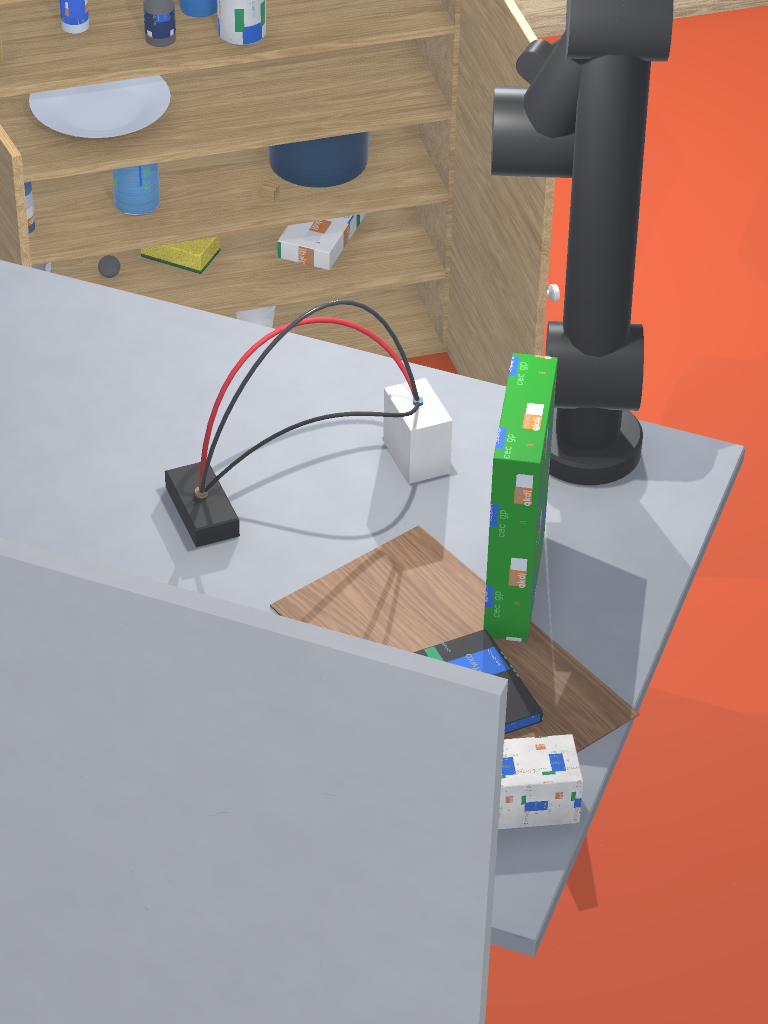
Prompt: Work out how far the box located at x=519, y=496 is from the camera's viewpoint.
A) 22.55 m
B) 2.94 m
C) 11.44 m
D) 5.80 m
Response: B) 2.94 m

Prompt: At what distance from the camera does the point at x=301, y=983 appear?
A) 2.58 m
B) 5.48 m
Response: A) 2.58 m

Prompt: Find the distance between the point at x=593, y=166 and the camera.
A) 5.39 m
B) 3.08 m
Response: B) 3.08 m

